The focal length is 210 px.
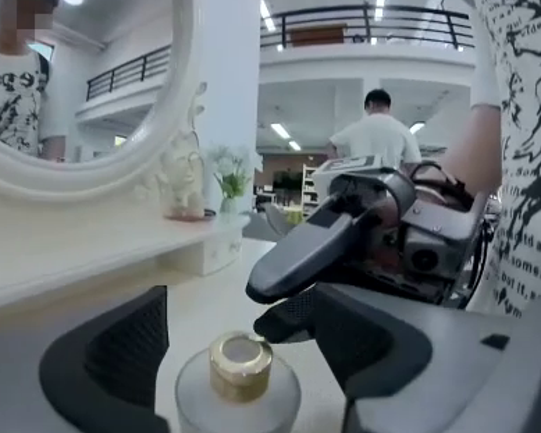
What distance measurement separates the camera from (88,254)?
176mm

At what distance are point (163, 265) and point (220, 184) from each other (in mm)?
262

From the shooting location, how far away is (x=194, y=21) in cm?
33.1

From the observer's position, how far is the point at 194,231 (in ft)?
1.090

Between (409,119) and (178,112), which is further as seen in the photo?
(409,119)

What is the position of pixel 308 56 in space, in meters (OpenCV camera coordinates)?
(0.575, -2.157, 2.376)

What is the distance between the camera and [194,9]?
319 mm

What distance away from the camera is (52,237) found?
0.183m

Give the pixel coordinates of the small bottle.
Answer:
[237,405]

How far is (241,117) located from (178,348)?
78.1cm

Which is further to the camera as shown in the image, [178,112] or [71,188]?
[178,112]

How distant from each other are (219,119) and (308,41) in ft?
10.458

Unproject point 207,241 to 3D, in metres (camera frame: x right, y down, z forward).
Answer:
(-0.110, 0.046, 0.364)

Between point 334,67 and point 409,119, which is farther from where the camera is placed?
point 409,119

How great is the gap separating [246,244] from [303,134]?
4.602 m

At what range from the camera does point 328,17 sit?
96.32 inches

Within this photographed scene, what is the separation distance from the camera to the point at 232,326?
25.3 centimetres

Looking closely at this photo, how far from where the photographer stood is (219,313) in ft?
0.896
